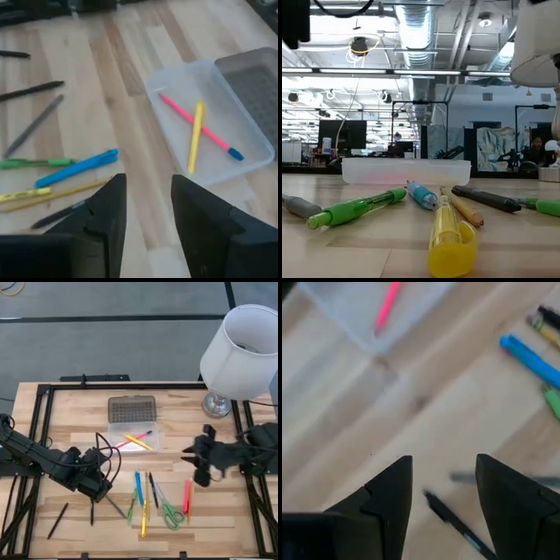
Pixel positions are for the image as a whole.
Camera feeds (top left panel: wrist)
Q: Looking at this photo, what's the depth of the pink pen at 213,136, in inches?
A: The depth is 16.2 inches.
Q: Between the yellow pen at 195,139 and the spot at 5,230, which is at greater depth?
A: The farther one is the yellow pen at 195,139.
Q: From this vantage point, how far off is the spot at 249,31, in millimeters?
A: The spot at 249,31 sits about 570 millimeters away.
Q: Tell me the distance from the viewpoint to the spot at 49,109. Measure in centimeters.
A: 44.8 centimeters or so.
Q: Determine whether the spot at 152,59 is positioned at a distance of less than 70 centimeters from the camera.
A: yes
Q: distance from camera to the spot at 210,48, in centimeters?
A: That's 54.1 centimeters.
